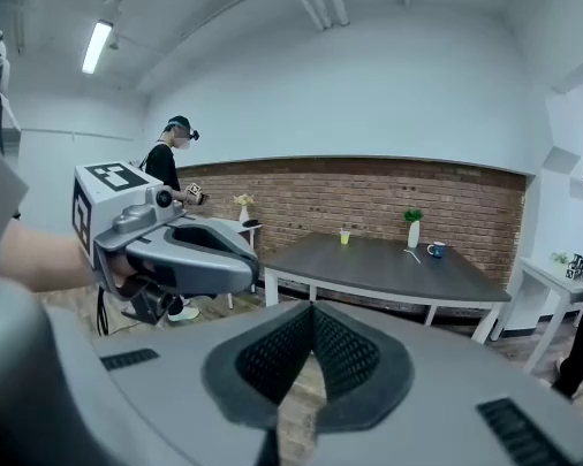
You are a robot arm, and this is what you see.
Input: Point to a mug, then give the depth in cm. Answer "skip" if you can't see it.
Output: (437, 249), 87.0 cm
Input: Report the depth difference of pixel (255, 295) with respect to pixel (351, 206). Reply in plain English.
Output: Just about 47.6 cm.
